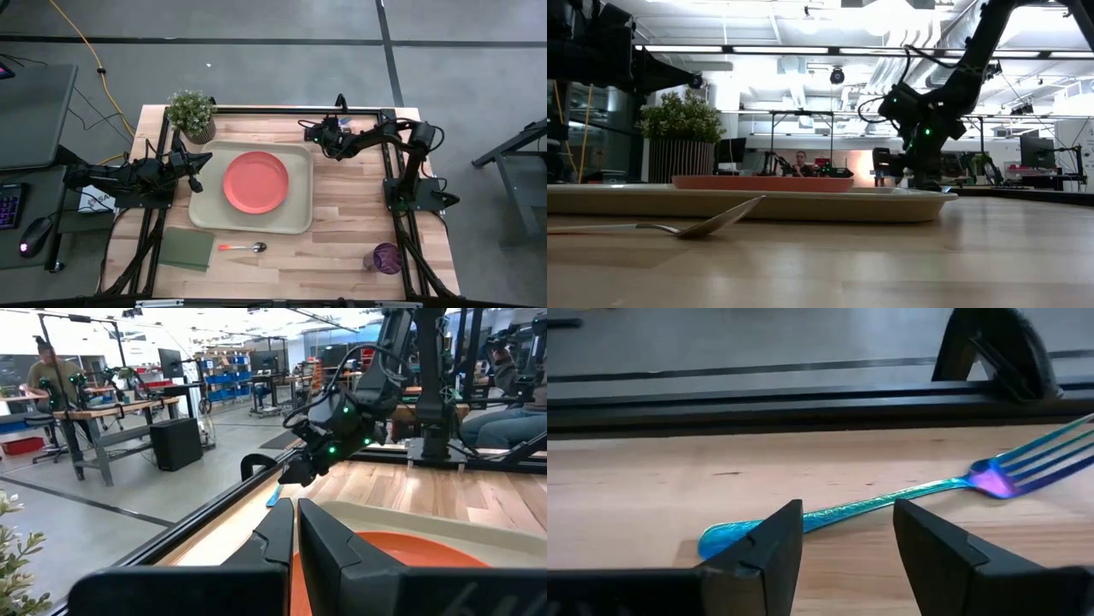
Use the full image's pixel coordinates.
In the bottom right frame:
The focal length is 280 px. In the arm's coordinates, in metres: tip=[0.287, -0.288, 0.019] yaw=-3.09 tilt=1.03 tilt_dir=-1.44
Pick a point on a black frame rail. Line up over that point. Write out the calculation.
Black frame rail: pixel (803, 398)
Spot straight below the gripper: (855, 540)
Offset right in the picture ≈ -0.031 m
Offset up in the picture ≈ 0.104 m
Picture right, in the arm's axes = (cos(yaw), sin(yaw)) = (cos(-3.09), sin(-3.09)) = (-0.999, -0.052)
Picture up, in the arm's axes = (-sin(yaw), cos(yaw)) = (0.052, -0.999)
Move = offset right × picture right + offset up × picture up = -0.031 × (-0.999, -0.052) + 0.104 × (0.052, -0.999) = (0.036, -0.102) m
Target = tip + move = (0.287, -0.288) + (0.036, -0.102) = (0.323, -0.390) m
Distance to move = √(0.036² + (-0.102)²) = 0.108 m
Already lined up (within 0.02 m)? 0.108 ≥ 0.02, so no
